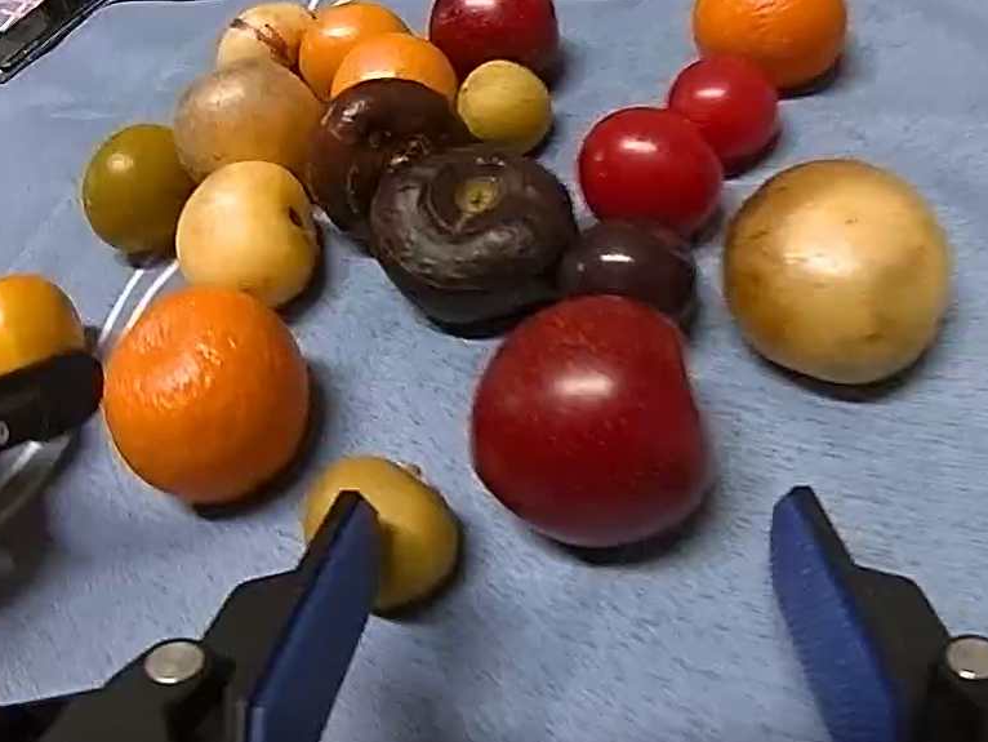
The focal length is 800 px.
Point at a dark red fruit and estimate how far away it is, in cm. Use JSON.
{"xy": [591, 420], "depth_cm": 11.7}
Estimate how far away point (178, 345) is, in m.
0.142
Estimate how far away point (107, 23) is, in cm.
36.3
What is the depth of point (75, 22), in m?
0.381
